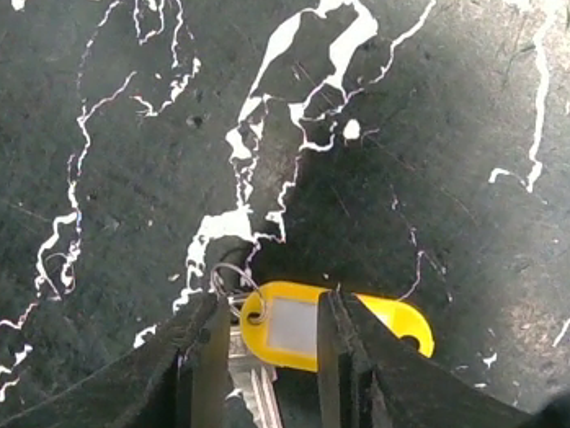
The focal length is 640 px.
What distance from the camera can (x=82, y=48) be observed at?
162mm

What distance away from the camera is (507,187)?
14.8 cm

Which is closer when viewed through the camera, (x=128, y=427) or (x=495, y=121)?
(x=128, y=427)

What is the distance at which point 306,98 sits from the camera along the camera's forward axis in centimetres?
15.3

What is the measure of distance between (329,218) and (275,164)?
0.02 meters

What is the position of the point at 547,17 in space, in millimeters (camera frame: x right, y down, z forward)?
(57, -42, 138)

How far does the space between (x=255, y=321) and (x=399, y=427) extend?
89 millimetres

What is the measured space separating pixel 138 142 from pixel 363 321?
0.08m

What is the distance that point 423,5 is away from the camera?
142mm

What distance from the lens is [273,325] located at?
164mm

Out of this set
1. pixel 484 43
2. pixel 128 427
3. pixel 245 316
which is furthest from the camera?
pixel 245 316

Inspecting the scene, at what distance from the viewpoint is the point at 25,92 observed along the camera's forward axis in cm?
16.8

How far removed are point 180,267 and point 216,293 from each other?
0.01 m

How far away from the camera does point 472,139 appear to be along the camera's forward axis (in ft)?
0.48

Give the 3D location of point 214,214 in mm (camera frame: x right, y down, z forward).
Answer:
(-18, 0, 165)

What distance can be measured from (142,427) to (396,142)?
99mm

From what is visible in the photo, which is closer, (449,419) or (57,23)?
(449,419)

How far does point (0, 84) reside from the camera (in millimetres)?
169

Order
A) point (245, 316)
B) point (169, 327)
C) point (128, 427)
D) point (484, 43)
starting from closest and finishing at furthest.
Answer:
1. point (128, 427)
2. point (169, 327)
3. point (484, 43)
4. point (245, 316)

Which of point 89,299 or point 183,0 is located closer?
point 183,0

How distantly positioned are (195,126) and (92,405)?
93 mm

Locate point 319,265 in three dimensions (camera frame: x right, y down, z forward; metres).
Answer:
(0.009, 0.013, 0.162)

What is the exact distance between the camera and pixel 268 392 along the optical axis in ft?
0.57
